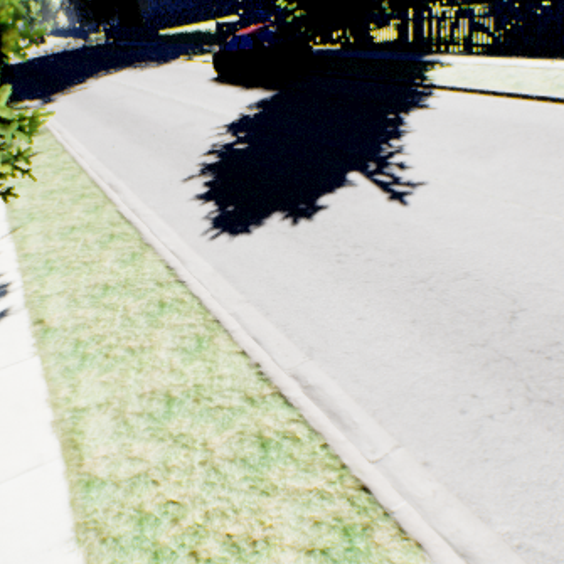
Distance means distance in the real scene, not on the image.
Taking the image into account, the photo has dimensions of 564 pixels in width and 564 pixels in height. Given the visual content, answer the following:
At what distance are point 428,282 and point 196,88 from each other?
16862 mm

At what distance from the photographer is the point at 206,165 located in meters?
11.5

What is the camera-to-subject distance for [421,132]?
1135cm

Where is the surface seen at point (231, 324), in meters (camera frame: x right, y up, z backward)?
(-0.58, -0.46, -5.86)

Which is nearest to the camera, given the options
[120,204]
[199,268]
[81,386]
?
[81,386]

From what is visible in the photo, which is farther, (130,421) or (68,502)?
(130,421)

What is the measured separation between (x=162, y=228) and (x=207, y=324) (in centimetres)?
344

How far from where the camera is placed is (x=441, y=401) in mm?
4682

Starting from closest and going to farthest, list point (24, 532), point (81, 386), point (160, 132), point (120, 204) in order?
point (24, 532), point (81, 386), point (120, 204), point (160, 132)

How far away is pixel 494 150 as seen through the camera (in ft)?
32.1

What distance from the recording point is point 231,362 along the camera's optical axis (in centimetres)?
526

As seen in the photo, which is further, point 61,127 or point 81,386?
point 61,127

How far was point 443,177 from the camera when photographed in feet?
29.6

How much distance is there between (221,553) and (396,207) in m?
5.91

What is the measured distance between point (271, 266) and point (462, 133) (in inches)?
228

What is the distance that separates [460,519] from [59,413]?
348cm

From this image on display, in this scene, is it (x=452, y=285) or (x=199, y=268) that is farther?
(x=199, y=268)

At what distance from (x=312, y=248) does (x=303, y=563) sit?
4635 millimetres

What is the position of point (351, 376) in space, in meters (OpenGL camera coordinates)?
(0.61, -0.87, -5.08)

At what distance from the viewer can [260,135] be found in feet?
42.8

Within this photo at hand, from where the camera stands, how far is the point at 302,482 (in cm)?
394

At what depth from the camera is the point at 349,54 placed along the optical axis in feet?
69.1

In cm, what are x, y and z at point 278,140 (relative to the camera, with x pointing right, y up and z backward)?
(-15, 322, -1240)
